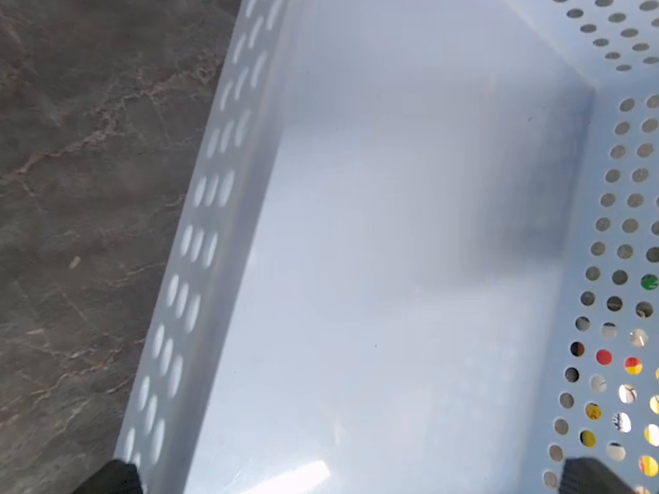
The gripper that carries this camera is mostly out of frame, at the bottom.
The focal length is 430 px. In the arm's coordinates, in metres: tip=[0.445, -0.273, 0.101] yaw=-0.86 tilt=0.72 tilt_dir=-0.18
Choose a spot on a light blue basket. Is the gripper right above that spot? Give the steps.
Light blue basket: pixel (458, 180)
Going straight down, the gripper lands at: (217, 377)
Error right in the image ≈ 0.124 m
Error up in the image ≈ 0.075 m
Image right, in the arm's axes = (cos(yaw), sin(yaw)) = (cos(-0.86), sin(-0.86)) = (0.652, -0.758)
Image up, in the arm's axes = (-sin(yaw), cos(yaw)) = (0.758, 0.652)
Move = error right × image right + error up × image up = 0.124 × (0.652, -0.758) + 0.075 × (0.758, 0.652) = (0.138, -0.045) m
Target = tip + move = (0.445, -0.273) + (0.138, -0.045) = (0.583, -0.318) m
Distance to move = √(0.138² + (-0.045)²) = 0.145 m
Lined up (within 0.02 m)? 0.145 ≥ 0.02, so no
